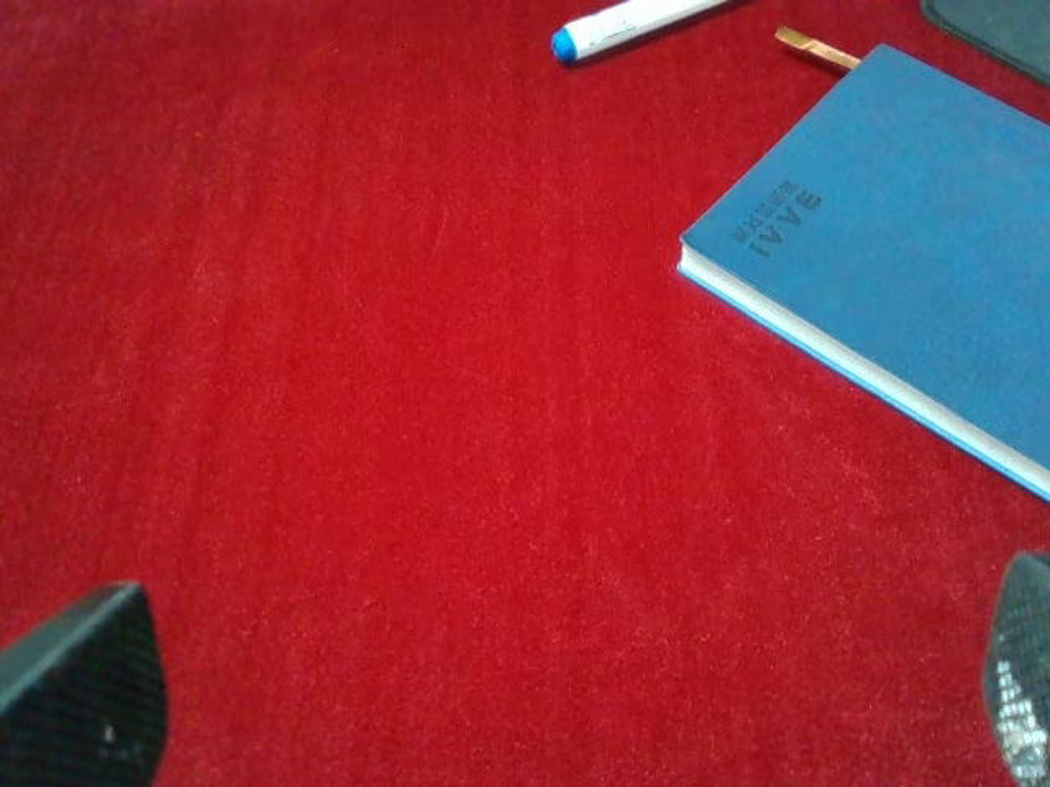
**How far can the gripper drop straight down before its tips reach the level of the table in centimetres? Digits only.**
21.4

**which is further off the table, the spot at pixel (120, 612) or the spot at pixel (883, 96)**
spot at pixel (120, 612)

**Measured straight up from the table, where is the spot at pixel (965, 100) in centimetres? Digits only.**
1.8

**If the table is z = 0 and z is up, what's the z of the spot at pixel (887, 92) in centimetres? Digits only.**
1.9

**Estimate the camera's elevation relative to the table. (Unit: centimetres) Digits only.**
33.7

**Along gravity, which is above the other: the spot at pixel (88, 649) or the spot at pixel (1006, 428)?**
spot at pixel (88, 649)

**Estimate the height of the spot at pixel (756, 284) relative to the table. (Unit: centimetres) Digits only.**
1.9

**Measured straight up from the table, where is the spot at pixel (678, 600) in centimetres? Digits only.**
0.0

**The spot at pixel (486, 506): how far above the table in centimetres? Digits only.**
0.0

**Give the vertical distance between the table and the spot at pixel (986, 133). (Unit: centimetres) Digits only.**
1.7

